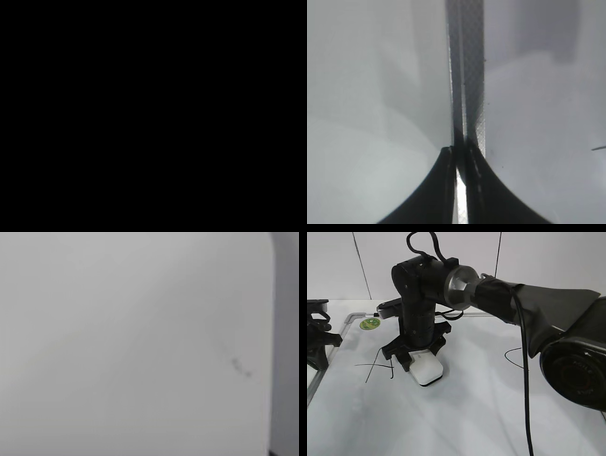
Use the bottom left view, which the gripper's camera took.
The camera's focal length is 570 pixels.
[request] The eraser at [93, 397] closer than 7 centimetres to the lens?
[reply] no
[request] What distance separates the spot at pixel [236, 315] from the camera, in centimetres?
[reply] ~9.8 centimetres
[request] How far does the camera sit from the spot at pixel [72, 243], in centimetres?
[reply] ~9.6 centimetres
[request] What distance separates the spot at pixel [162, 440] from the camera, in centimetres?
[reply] ~9.8 centimetres
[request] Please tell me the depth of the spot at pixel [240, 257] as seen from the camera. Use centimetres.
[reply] ~9.8 centimetres
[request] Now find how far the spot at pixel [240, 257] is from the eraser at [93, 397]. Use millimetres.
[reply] ~34 millimetres
